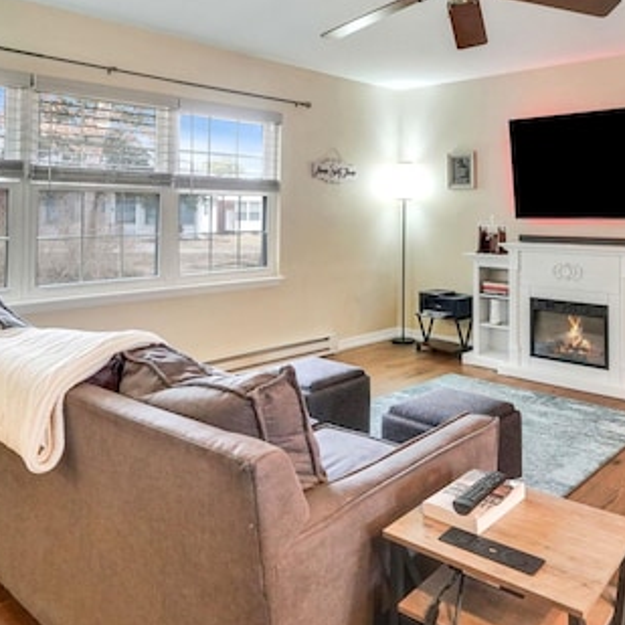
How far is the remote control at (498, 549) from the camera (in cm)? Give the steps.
Edges: (442, 532), (541, 569)
Physical span across the line of sight ≈ 21.3 cm
Span in the image = √((541 - 442)² + (569 - 532)²) = 106 px
Focal length ≈ 590 px
Distance = focal length × physical span / span in the image = 590 × 21.3 / 106 = 118.6 cm
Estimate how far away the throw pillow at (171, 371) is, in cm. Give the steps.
Edges: (120, 393), (206, 365)
Physical span across the line of sight ≈ 24.1 cm
Span in the image = √((206 - 120)² + (393 - 365)²) = 90 px
Distance = focal length × physical span / span in the image = 590 × 24.1 / 90 = 158.0 cm
